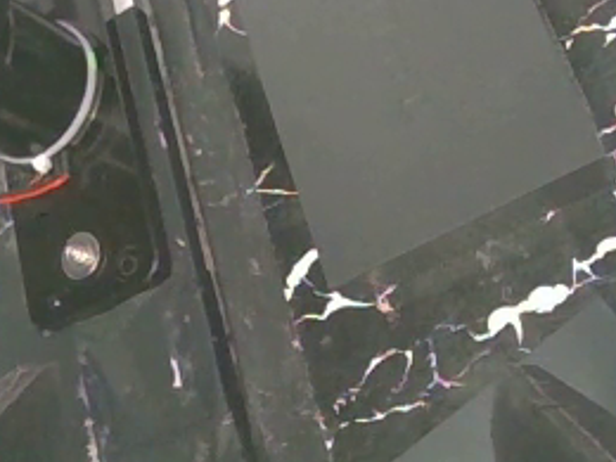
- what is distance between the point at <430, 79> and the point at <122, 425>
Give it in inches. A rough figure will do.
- around 7 inches
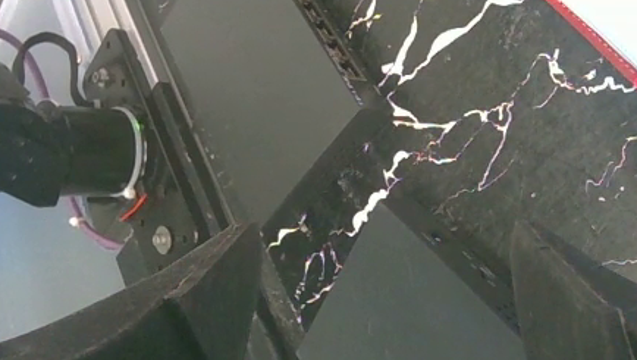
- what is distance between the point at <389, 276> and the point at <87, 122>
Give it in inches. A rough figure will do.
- around 10 inches
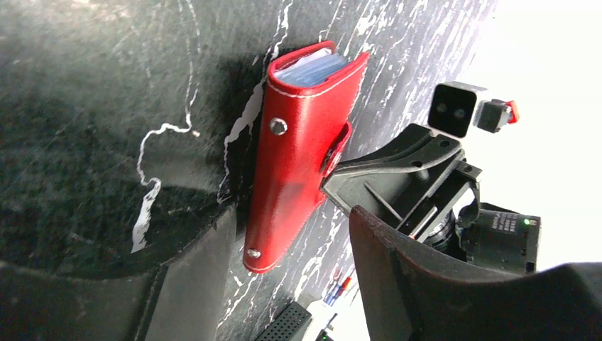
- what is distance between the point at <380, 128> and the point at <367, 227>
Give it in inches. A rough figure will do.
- around 9 inches
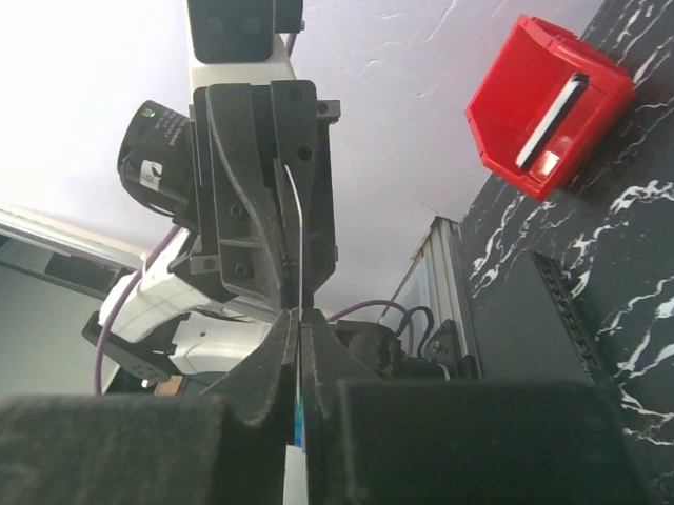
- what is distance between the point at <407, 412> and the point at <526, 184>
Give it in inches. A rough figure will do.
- around 18 inches
